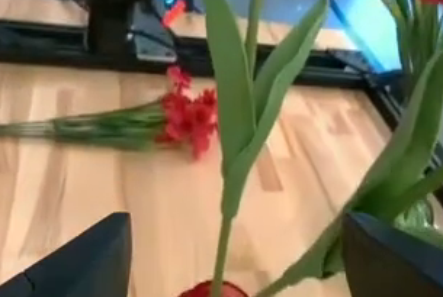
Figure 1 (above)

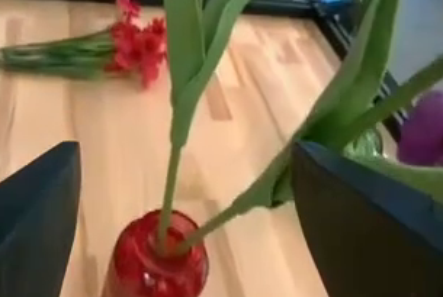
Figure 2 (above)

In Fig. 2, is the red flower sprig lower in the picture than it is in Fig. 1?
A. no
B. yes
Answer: A
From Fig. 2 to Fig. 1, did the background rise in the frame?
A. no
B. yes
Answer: A
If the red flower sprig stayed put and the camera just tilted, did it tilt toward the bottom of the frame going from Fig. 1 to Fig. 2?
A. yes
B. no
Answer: A
